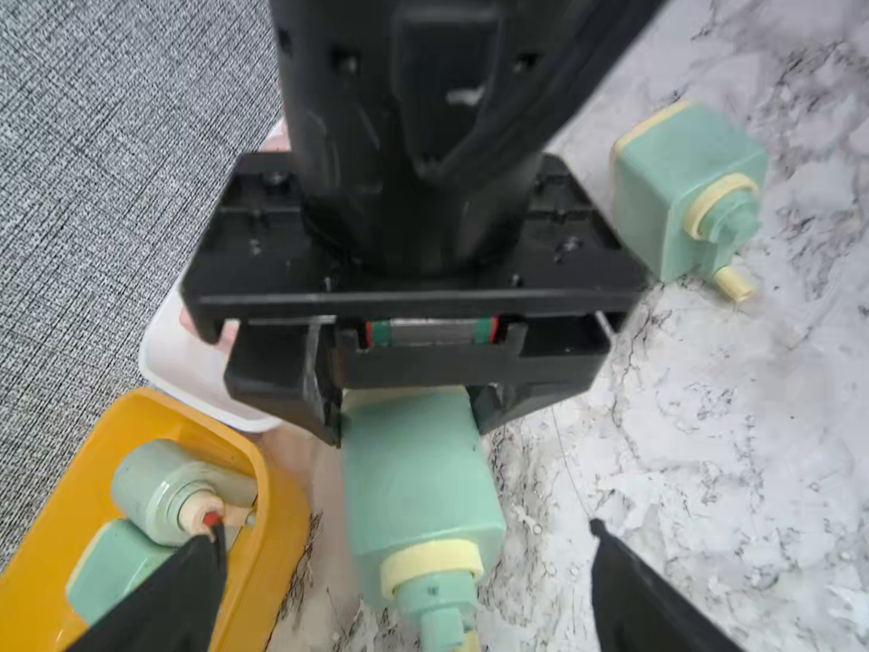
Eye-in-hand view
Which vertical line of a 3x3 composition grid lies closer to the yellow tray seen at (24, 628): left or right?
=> Left.
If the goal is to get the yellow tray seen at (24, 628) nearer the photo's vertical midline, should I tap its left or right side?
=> Left.
